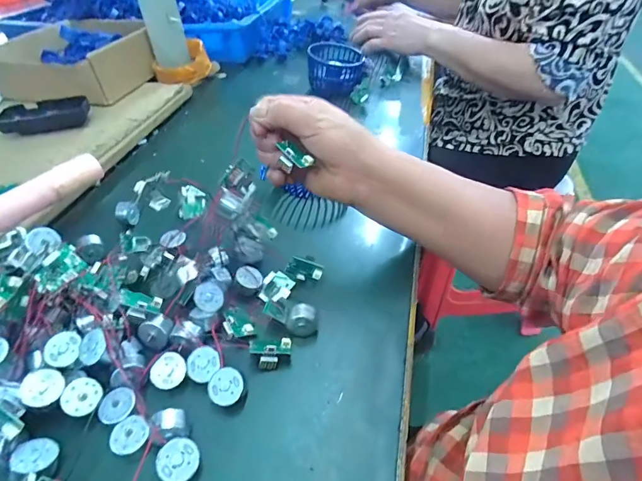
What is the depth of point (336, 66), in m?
0.608
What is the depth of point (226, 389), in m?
0.264
